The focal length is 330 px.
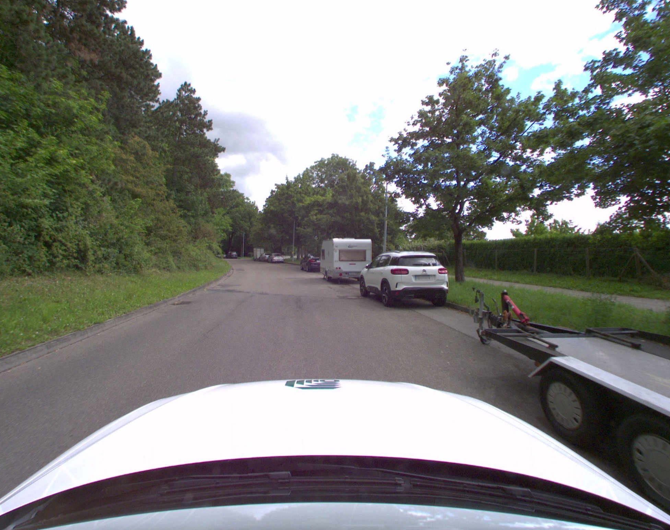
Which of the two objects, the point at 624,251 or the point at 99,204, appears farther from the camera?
the point at 624,251

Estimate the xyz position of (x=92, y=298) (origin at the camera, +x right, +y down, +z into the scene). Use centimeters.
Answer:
(-610, 83, 786)

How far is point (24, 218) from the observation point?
25.5ft

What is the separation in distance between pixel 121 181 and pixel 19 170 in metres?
3.87

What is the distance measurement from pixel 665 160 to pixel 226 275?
21744 mm

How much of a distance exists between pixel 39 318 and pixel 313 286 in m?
11.5

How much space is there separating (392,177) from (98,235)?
11819 millimetres

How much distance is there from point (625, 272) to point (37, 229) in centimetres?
2201

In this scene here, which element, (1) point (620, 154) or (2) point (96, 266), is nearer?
(1) point (620, 154)

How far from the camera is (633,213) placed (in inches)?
315

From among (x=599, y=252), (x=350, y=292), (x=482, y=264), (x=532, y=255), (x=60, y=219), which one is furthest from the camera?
(x=482, y=264)

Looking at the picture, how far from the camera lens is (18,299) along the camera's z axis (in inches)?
249

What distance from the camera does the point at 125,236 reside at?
11.1 m

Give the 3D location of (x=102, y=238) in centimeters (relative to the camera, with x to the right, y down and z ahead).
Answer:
(-760, -85, 1017)

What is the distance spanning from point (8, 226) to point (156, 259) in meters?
8.23

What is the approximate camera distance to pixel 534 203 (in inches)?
286

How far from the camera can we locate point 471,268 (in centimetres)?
2642

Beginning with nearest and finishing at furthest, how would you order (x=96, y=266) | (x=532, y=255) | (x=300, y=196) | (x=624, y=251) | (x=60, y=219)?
(x=60, y=219), (x=96, y=266), (x=624, y=251), (x=532, y=255), (x=300, y=196)

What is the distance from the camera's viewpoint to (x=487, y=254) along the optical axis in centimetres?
2522

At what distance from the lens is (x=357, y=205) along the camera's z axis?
26668 mm

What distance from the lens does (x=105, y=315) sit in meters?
7.11

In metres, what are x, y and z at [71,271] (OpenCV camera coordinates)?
(-7.74, 0.19, 9.09)

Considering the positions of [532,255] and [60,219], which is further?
[532,255]
